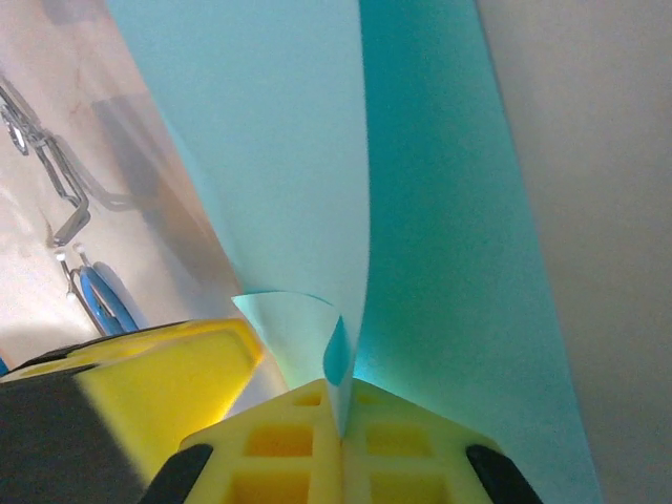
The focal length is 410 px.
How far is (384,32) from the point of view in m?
0.058

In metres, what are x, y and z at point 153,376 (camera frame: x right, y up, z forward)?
(-0.045, -0.031, 0.101)

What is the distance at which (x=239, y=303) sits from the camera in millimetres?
142

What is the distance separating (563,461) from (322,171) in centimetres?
6.7

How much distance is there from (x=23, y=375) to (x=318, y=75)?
0.367 feet

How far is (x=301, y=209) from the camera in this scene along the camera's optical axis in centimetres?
9.6

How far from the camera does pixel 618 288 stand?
1.88 inches

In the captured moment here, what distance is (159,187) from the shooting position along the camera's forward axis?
0.154 meters

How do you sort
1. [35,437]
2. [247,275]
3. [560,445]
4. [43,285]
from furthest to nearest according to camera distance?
[43,285] → [247,275] → [35,437] → [560,445]

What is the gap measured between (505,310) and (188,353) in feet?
0.267

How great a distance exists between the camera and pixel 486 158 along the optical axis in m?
0.056

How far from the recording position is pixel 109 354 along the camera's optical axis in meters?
0.121

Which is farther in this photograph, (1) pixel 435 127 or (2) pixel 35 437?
(2) pixel 35 437

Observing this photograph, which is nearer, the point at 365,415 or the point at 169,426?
the point at 365,415

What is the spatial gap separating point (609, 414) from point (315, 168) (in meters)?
0.064

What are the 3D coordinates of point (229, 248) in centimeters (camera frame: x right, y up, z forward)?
(-3.4, 0.1, 13.3)

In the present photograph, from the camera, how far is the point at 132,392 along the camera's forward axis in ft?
0.318

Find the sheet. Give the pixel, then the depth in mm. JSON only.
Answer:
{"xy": [284, 158], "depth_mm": 91}
